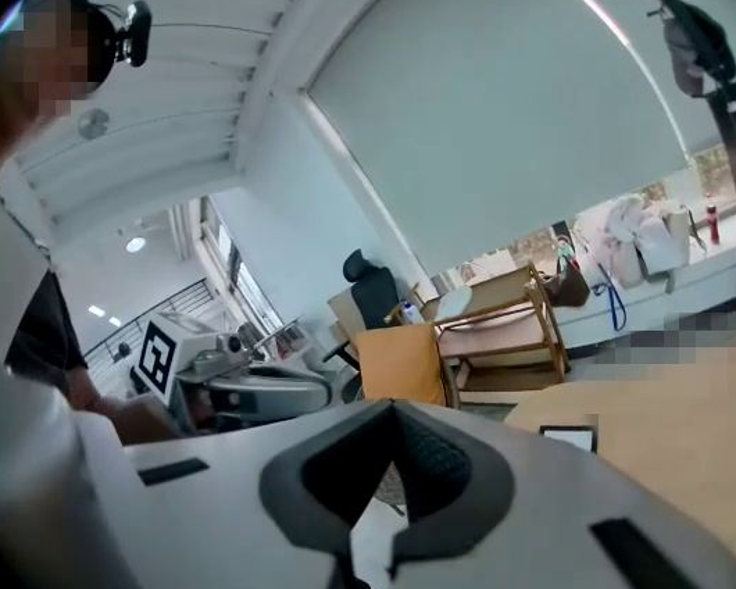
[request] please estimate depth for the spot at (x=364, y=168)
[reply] The camera is 55.3 in from the spot at (x=364, y=168).
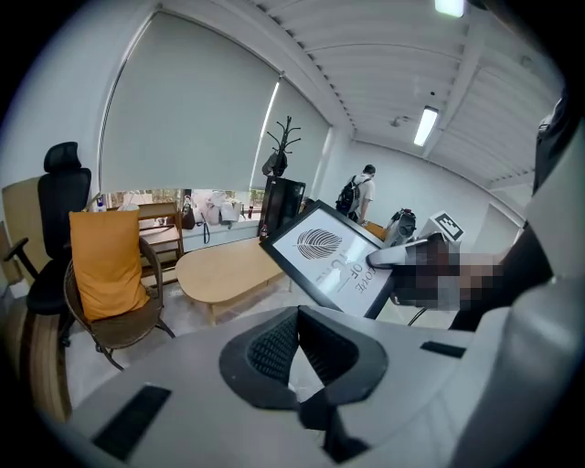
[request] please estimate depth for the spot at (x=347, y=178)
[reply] The camera is 134.8 in from the spot at (x=347, y=178).
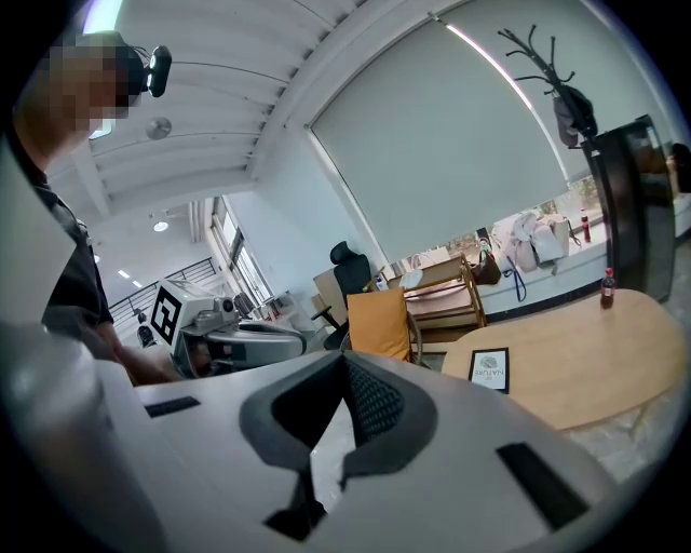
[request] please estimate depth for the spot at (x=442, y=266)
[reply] The camera is 41.7 in from the spot at (x=442, y=266).
